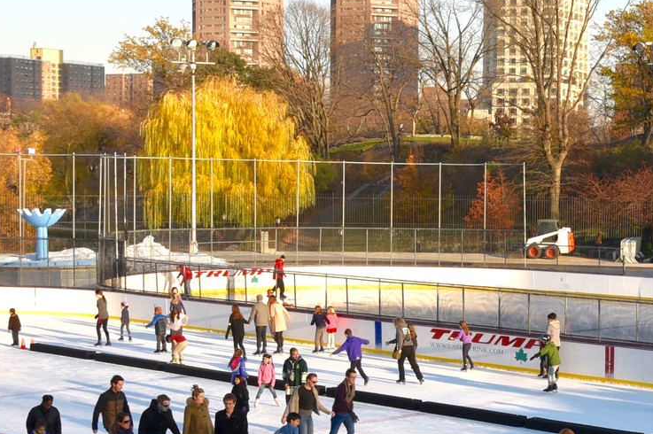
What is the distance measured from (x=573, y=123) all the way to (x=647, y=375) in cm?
4300

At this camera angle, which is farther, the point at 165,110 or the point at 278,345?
the point at 165,110

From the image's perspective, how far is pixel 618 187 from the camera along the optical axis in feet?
191

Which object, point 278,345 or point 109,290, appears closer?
point 278,345

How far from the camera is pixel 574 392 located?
80.8ft

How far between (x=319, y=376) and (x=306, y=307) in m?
7.86

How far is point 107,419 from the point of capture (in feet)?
52.0

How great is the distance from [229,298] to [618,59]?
42576mm

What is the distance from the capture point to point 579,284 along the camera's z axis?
41598mm

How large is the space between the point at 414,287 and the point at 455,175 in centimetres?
3889

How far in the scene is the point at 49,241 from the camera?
179 ft

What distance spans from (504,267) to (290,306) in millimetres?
15544

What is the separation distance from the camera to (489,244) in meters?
50.9

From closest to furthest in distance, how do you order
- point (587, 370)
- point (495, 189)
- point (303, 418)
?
point (303, 418) → point (587, 370) → point (495, 189)

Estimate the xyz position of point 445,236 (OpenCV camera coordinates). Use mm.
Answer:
(4924, 833, 49757)

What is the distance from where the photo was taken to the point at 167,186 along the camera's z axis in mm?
56478

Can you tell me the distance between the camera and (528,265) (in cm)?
4767

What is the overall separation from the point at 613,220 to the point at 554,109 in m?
9.39

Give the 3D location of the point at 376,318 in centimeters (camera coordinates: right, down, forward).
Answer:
(126, 252, 3023)

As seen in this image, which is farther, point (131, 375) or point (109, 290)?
point (109, 290)

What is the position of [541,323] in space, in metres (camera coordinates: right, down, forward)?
(5.20, 2.60, 28.83)

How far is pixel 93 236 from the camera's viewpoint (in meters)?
62.4

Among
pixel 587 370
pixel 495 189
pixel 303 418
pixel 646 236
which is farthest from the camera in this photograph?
pixel 495 189
